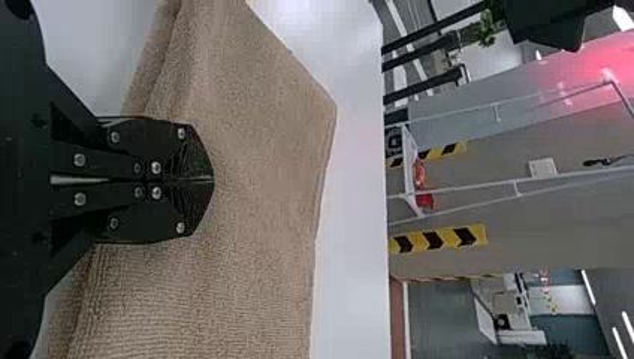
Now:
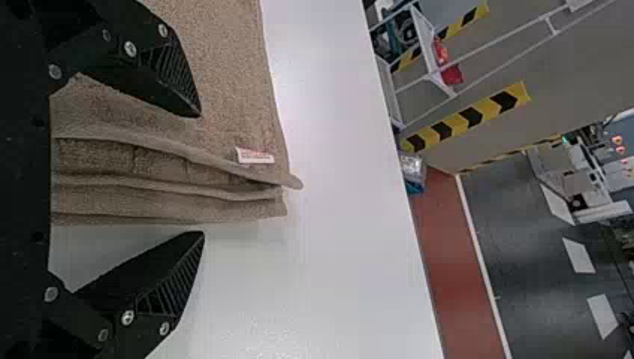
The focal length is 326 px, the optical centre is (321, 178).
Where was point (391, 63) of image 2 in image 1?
hidden
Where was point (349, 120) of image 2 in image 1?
out of view
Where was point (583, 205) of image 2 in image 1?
[507, 325]
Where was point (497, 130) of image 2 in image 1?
[452, 258]
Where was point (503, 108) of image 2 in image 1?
[462, 242]
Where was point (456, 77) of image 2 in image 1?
[428, 203]
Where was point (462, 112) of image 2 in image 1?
[426, 234]
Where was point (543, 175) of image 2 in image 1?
[478, 291]
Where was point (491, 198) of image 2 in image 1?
[430, 308]
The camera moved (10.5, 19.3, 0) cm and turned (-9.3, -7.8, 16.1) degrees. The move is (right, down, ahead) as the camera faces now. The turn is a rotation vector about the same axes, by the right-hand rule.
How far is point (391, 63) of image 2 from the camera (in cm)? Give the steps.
Same point in image 1: hidden, so can't triangulate
Depth: about 241.4 cm
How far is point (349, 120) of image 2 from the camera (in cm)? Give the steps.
Same point in image 1: out of view, so can't triangulate
Depth: about 34.7 cm
